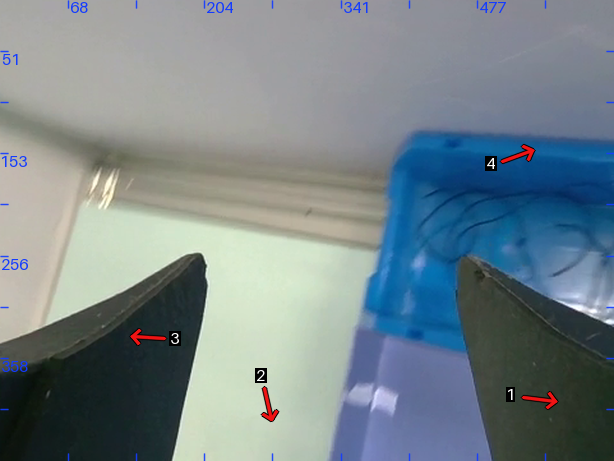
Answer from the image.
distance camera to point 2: 0.508 metres
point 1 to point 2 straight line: 0.460 metres
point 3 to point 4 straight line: 0.301 metres
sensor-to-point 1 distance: 0.083 metres
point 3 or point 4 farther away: Point 4
